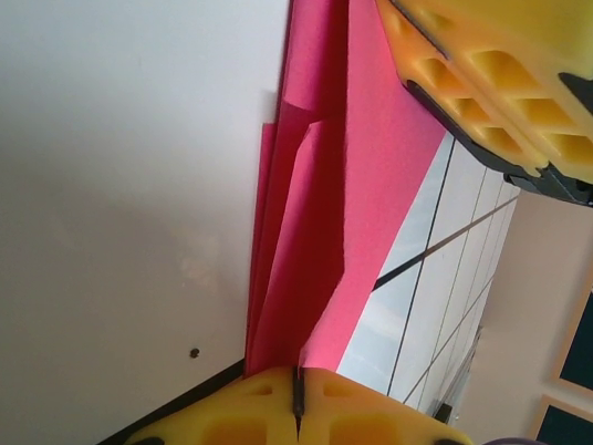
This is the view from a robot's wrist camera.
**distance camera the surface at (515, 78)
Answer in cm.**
7.9 cm.

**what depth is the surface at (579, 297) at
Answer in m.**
0.561 m.

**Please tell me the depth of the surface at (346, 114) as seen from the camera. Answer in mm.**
87 mm.

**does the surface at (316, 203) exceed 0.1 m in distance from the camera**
No.

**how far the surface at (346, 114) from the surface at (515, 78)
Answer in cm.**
3.1 cm.

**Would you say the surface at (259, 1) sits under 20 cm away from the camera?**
Yes.

